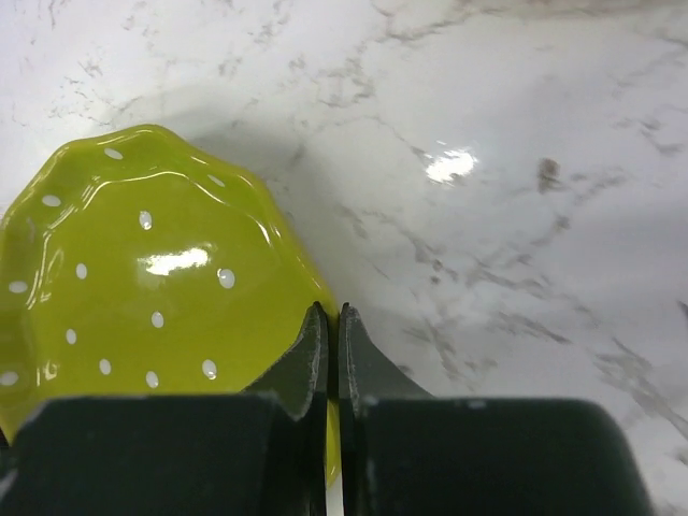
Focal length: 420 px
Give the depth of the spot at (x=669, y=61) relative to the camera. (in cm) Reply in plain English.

Looking through the camera, the spot at (x=669, y=61) is about 11.9 cm away.

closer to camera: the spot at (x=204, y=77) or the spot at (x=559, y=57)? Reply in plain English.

In this photo, of the spot at (x=204, y=77) and the spot at (x=559, y=57), the one closer to the camera is the spot at (x=559, y=57).

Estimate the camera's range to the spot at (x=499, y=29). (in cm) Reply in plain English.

The range from the camera to the spot at (x=499, y=29) is 13.4 cm.

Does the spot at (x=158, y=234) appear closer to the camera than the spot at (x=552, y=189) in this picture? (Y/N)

N

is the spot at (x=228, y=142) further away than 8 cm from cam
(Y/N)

Y

